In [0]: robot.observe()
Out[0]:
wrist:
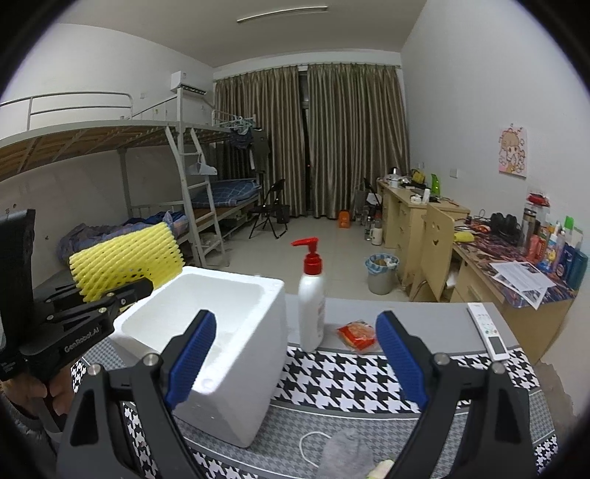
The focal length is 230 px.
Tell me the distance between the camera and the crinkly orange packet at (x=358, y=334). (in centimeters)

37 centimetres

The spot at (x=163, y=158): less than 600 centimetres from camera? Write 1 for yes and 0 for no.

1

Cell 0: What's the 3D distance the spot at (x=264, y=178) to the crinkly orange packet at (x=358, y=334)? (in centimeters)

373 centimetres

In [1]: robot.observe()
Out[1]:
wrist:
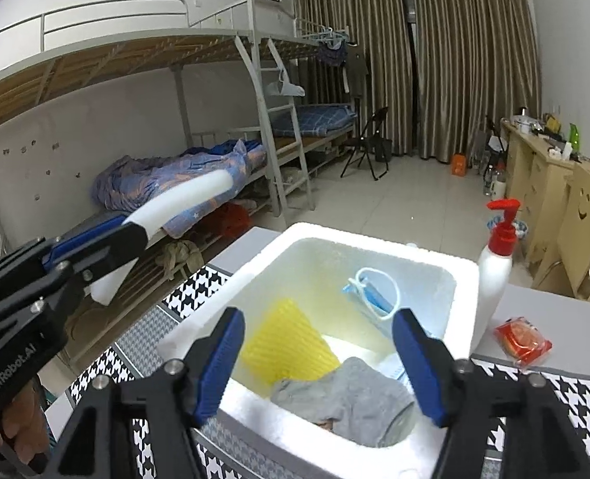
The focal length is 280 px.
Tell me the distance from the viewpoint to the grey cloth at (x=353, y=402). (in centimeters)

18 centimetres

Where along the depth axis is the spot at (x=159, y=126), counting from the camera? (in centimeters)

212 centimetres

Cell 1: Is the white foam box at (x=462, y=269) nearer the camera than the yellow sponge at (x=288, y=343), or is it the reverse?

the white foam box

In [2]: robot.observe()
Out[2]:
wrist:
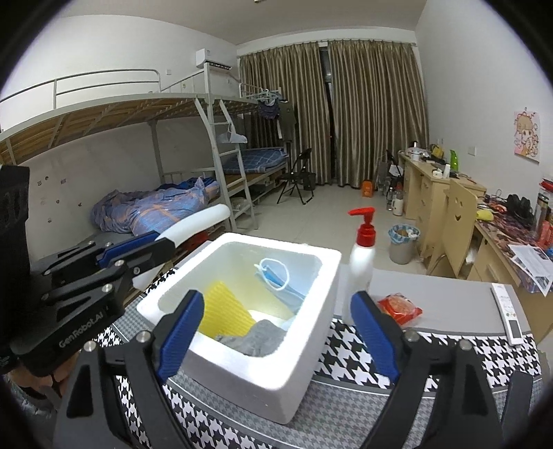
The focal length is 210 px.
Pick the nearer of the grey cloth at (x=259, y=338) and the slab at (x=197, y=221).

the slab

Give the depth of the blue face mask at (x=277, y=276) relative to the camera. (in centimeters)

27 centimetres

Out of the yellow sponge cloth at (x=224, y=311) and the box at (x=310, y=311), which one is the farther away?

the yellow sponge cloth

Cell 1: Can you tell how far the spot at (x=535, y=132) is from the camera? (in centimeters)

162 centimetres

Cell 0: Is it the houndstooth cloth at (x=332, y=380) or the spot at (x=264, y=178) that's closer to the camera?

the houndstooth cloth at (x=332, y=380)

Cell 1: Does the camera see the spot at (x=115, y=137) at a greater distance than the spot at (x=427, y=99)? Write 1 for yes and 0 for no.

0

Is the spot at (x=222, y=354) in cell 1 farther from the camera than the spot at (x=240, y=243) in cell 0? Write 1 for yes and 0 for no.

0

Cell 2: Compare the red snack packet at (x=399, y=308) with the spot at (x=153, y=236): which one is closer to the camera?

the spot at (x=153, y=236)

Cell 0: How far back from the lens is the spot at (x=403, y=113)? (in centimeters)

288 centimetres

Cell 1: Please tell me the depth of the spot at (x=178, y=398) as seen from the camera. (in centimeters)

6 centimetres

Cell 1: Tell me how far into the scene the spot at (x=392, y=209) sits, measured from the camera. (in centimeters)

219 centimetres

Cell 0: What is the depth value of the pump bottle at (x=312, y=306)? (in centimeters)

33 centimetres

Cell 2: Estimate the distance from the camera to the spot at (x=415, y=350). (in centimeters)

6 centimetres

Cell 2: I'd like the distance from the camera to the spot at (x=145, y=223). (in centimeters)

122 centimetres

